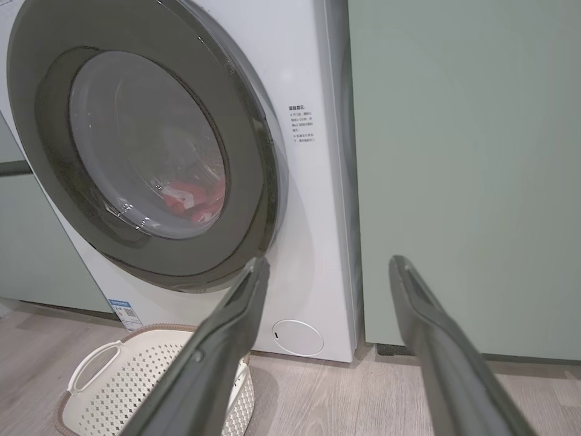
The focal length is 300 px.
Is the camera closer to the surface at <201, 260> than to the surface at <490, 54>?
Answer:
no
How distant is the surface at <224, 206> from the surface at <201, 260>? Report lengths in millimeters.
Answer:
~133 mm
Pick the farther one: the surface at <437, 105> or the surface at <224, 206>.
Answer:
the surface at <224, 206>
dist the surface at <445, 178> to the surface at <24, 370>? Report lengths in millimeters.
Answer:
~1162 mm
